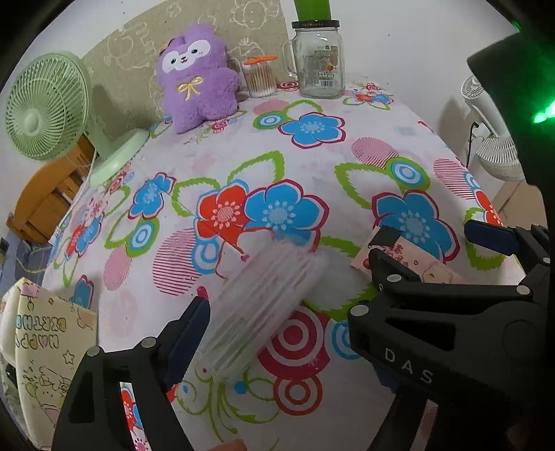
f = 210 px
How much farther than the spot at <143, 348> is the spot at <266, 126> from the camera?
(a) 7.8 inches
(b) 12.7 inches
a

Tell me if the spot at <216, 267> is beyond 5 inches from the camera.
(a) Yes
(b) No
a

Is the spot at <454, 214> at less than 10 inches from the camera?
(a) No
(b) Yes
b

Would you say the spot at <293, 272> sits under 2 inches away from the camera?
(a) No
(b) Yes
a

